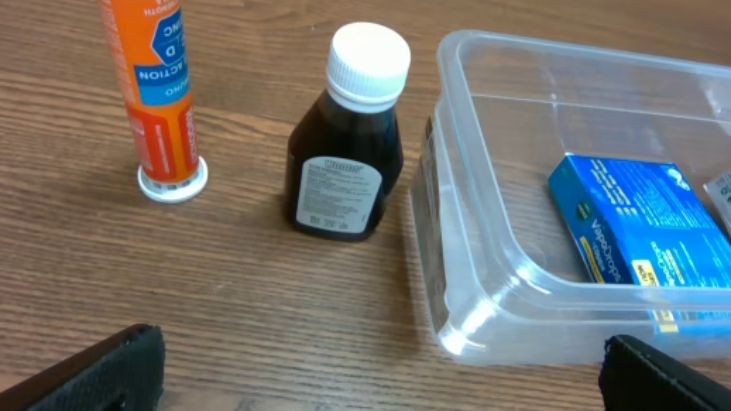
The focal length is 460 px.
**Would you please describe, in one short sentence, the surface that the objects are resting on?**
The objects are resting on a brown surface with a wood grain.

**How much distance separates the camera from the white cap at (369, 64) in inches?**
Around 6.2 inches.

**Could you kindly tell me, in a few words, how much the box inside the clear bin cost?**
Sorry, I can't tell its price.

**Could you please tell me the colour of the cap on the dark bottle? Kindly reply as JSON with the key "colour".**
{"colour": "white"}

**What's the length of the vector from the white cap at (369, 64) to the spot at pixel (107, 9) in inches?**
Around 3.5 inches.

